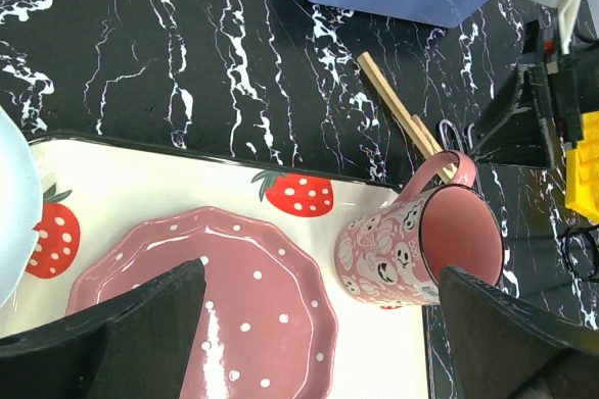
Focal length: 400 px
**Question:** Within the frame, could more equal-width items be lined up side by side to the right of the pink cup than to its left?
A: yes
B: no
**Answer:** B

**Question:** If the camera rolled a half turn around its lens axis, which side of the image would the pink cup be on, right or left?
A: right
B: left
**Answer:** B

